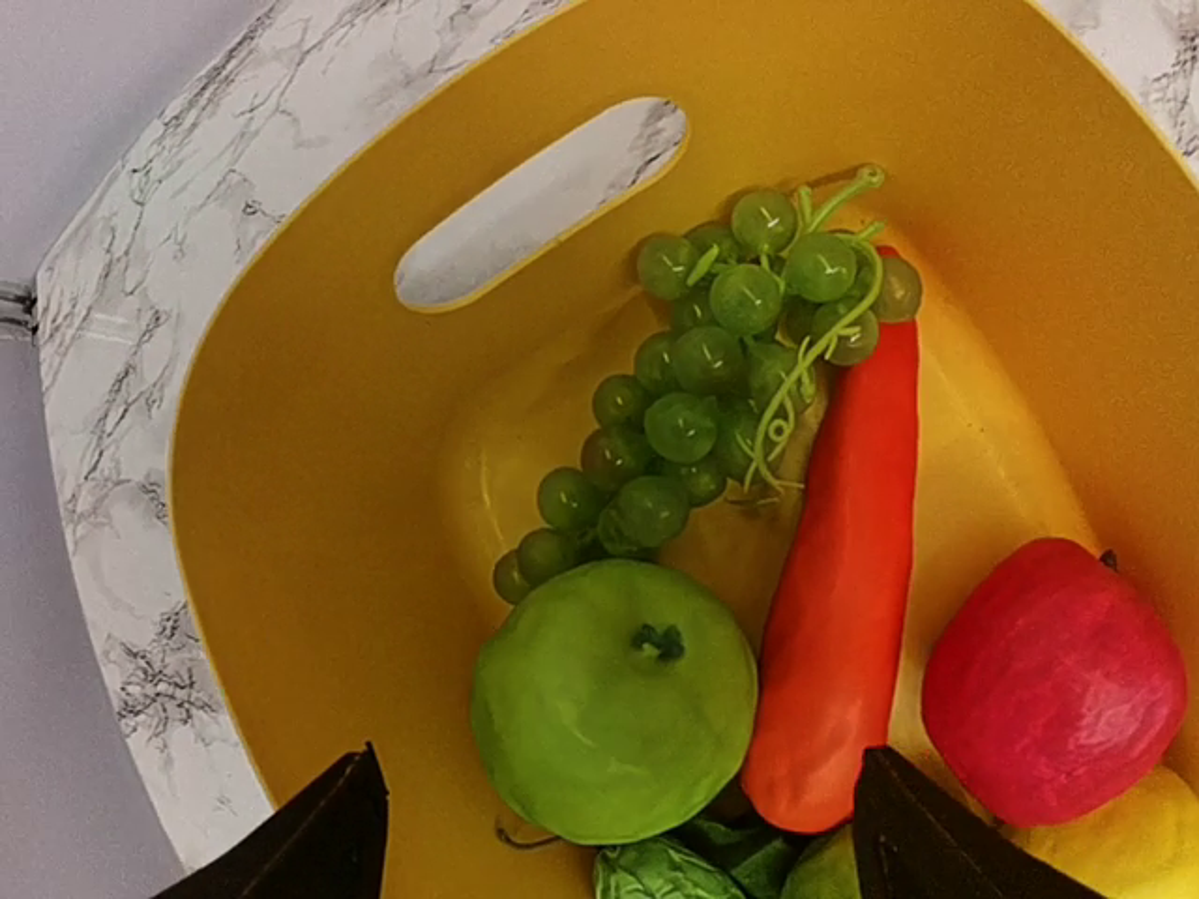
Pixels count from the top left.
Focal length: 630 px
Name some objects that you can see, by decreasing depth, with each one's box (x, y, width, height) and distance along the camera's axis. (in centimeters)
- yellow plastic basket: [172, 0, 1027, 899]; 17.0 cm
- red carrot: [742, 322, 176, 511]; 15.3 cm
- green grape bunch: [493, 165, 431, 440]; 15.0 cm
- green apple: [470, 560, 287, 285]; 13.1 cm
- red apple: [922, 539, 266, 289]; 11.3 cm

